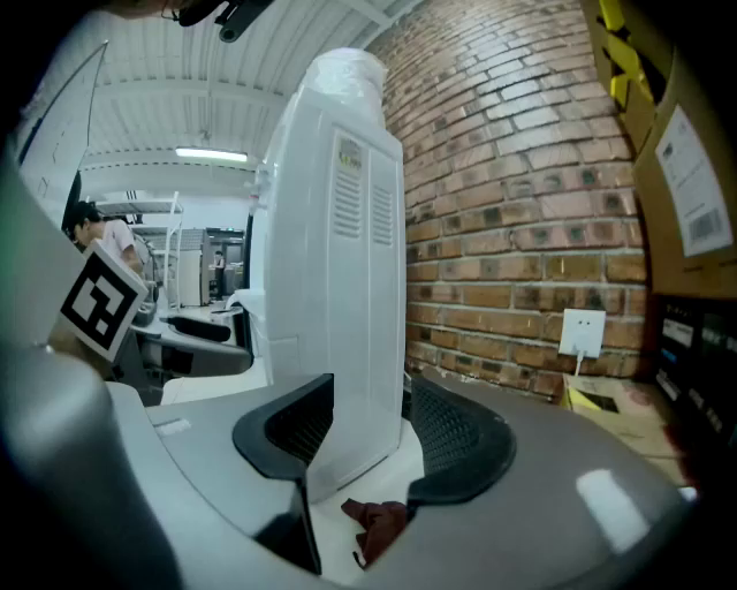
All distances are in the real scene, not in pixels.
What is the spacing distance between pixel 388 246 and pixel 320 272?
0.497 feet

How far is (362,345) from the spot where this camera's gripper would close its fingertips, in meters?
0.194

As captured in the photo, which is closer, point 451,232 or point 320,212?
point 320,212

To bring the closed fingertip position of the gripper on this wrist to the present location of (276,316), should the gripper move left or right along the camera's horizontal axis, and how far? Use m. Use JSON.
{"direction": "left", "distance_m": 0.112}

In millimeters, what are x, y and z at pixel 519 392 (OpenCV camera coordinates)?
(335, 226, 285)

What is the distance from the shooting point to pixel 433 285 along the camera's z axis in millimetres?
471

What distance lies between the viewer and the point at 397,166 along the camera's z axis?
0.343m

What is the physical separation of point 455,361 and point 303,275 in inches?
16.75

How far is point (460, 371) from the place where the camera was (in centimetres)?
40.7

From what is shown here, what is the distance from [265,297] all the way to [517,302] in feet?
1.501

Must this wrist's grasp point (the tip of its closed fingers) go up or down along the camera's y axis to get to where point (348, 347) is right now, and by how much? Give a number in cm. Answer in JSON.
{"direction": "down", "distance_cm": 3.8}

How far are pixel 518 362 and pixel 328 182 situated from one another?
20.08 inches

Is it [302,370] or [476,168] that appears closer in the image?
[302,370]

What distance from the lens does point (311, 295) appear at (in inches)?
9.22

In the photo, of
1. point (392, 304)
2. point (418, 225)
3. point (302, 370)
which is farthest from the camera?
point (418, 225)

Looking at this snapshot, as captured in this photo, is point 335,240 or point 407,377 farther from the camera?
point 407,377

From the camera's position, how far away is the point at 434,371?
1.532 ft

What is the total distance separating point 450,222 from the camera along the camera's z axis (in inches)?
16.53

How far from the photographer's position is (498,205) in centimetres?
32.2

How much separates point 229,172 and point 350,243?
14.551 feet

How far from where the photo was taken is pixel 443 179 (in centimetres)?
42.2

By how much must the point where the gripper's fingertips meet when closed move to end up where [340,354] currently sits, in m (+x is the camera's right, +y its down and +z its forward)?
(-0.042, 0.047, 0.161)

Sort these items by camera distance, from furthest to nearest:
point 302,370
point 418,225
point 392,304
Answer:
1. point 418,225
2. point 392,304
3. point 302,370

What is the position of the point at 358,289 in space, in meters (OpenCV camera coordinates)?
(-0.020, -0.003, 0.287)

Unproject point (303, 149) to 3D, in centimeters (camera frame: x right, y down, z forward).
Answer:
(-10.2, -21.6, 21.0)

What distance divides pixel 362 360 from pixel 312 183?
11.76 inches

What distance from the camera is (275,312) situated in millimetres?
203
